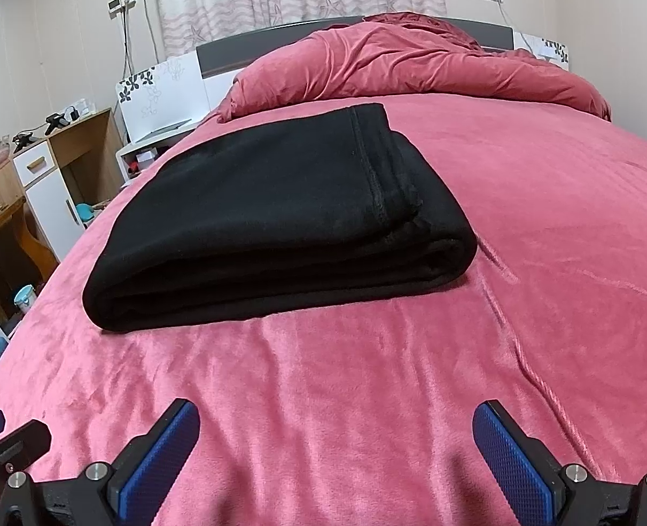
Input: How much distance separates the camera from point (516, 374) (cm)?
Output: Roughly 15.7 cm.
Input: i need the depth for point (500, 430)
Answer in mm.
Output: Its depth is about 82 mm.
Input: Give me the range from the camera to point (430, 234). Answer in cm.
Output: I'd estimate 19.5 cm.
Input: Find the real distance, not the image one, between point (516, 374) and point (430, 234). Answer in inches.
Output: Just about 3.9 in.
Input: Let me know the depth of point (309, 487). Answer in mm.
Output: Roughly 127 mm.
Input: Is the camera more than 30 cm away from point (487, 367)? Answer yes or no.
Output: No
